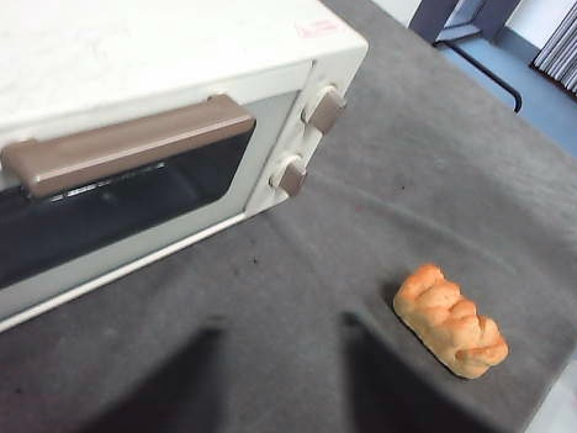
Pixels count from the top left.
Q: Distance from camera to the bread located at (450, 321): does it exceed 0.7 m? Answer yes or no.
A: no
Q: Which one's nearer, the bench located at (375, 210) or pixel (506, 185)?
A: the bench located at (375, 210)
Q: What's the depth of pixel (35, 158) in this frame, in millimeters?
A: 248 mm
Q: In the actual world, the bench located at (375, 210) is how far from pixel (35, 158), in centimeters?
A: 43.1 cm
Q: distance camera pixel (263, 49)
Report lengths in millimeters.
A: 357 mm
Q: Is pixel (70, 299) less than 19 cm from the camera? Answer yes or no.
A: no
